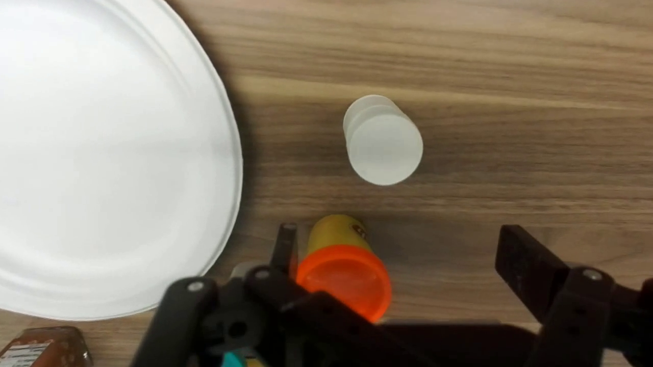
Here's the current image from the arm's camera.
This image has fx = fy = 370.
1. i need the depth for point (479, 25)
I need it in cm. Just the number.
19.1
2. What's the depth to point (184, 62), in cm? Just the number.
18.6
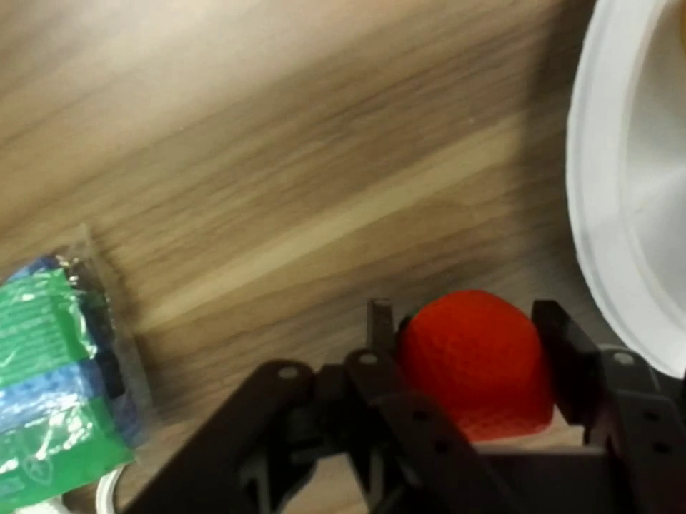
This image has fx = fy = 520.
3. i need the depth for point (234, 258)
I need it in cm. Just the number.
18.5
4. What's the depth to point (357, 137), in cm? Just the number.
16.8
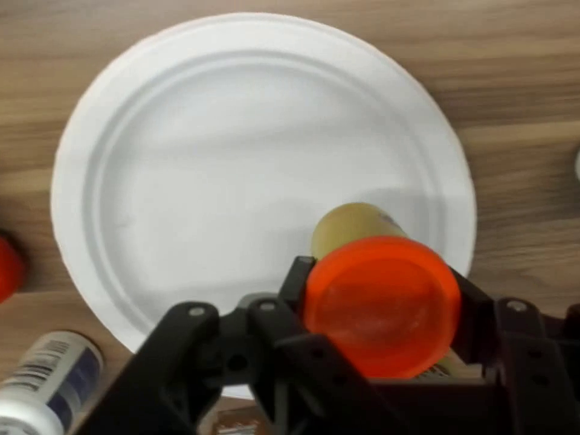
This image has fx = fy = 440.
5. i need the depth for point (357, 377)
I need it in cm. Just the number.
8.9
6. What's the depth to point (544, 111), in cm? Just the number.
21.8
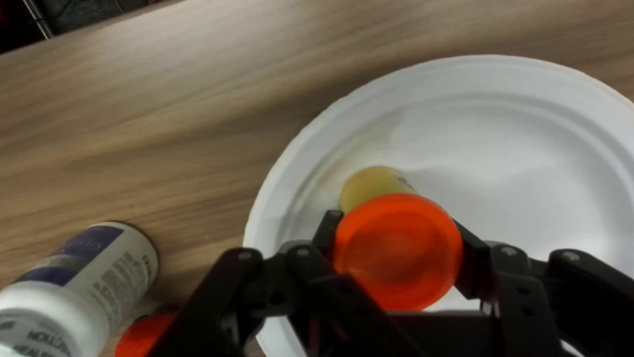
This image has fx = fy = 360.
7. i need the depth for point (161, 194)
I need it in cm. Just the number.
18.9
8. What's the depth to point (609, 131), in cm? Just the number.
16.2
